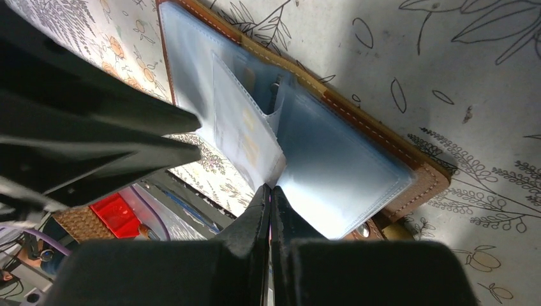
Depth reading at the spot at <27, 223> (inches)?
5.6 inches

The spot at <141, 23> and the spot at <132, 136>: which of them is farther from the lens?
the spot at <141, 23>

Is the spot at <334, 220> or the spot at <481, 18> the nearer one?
the spot at <481, 18>

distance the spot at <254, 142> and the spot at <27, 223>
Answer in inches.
5.0 inches

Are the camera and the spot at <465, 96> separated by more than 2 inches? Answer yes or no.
yes

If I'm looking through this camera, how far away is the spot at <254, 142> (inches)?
5.3 inches

